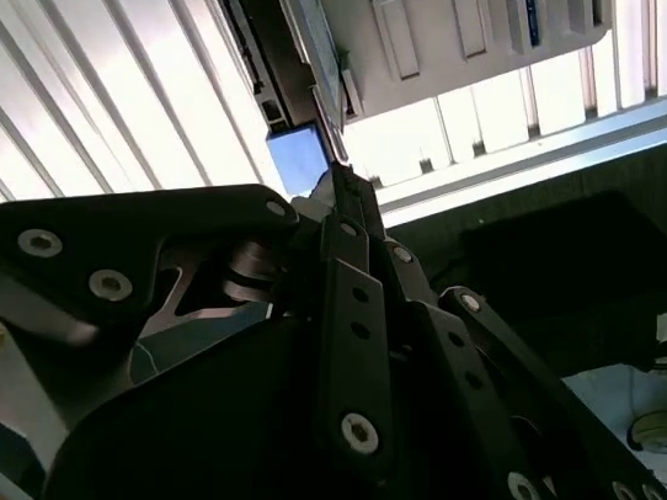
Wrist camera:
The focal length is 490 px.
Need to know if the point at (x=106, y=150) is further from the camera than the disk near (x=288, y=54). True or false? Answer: True
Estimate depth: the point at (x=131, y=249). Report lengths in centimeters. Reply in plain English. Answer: Seen from the camera, the point at (x=131, y=249) lies at a depth of 8.4 centimeters.
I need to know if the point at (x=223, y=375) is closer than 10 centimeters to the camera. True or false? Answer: True
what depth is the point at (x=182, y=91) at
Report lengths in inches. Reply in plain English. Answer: From the viewpoint of this photo, the point at (x=182, y=91) is 13.0 inches away.
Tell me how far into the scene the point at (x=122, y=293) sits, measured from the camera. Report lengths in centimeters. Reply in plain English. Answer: Measured from the camera, the point at (x=122, y=293) is 7.5 centimeters away.
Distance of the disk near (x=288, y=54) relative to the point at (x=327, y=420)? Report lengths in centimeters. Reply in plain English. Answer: The actual distance between the point at (x=327, y=420) and the disk near (x=288, y=54) is close to 14.2 centimeters.
